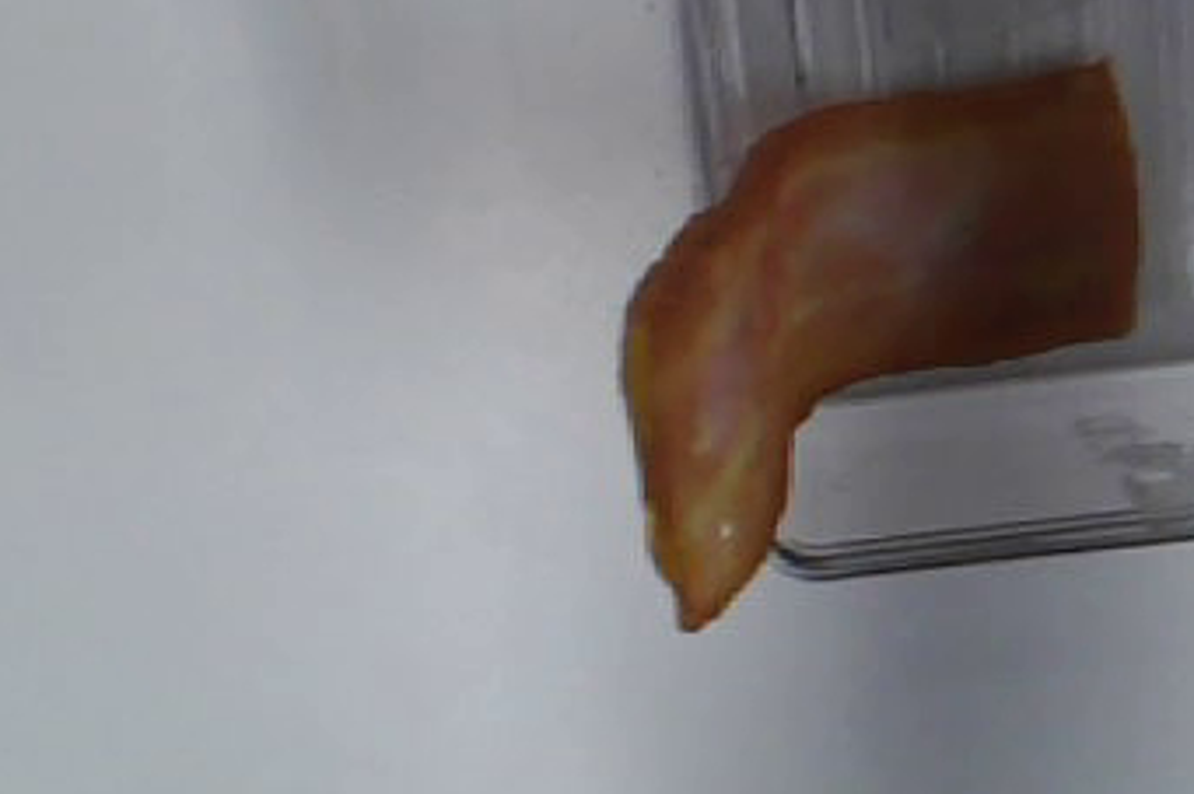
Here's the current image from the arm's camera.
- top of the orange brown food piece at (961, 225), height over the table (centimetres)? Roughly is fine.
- approximately 8 centimetres
